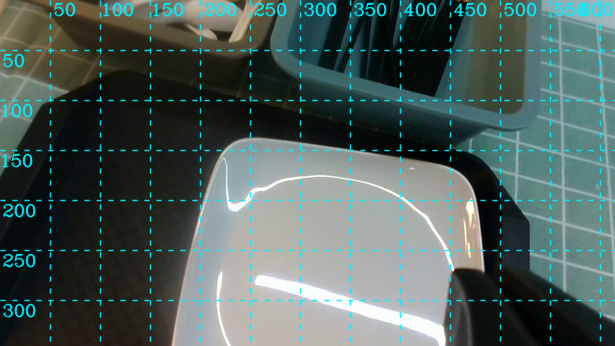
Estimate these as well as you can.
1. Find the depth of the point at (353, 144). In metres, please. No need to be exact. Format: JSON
{"value_m": 0.45}
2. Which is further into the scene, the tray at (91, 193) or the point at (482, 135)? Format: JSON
{"value": "point at (482, 135)"}
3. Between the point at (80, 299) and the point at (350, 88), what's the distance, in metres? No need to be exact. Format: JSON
{"value_m": 0.27}
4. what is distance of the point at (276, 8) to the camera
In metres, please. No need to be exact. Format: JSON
{"value_m": 0.42}
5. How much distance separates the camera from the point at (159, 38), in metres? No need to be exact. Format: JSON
{"value_m": 0.39}
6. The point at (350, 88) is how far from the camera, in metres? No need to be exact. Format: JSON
{"value_m": 0.38}
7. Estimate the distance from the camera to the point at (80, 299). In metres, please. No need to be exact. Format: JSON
{"value_m": 0.37}
